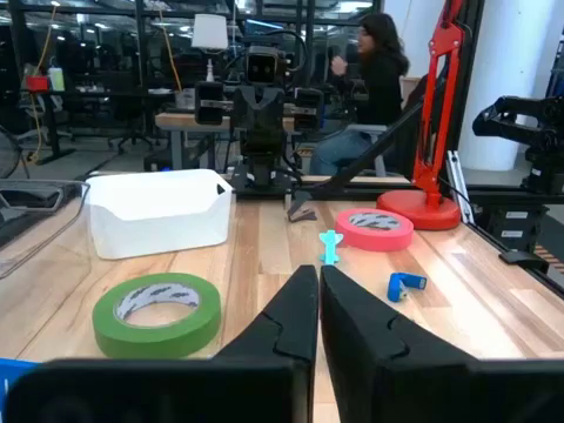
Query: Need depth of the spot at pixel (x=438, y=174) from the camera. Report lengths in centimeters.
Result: 66.3 centimeters.
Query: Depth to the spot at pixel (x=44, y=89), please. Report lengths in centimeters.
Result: 378.4 centimeters.
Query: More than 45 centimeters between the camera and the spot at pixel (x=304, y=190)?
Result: Yes.
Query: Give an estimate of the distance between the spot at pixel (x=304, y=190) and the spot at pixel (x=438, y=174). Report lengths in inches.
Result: 9.7 inches.
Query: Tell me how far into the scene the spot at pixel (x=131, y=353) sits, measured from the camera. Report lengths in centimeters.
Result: 32.2 centimeters.
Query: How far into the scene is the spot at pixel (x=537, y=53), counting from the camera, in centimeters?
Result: 390.6 centimeters.
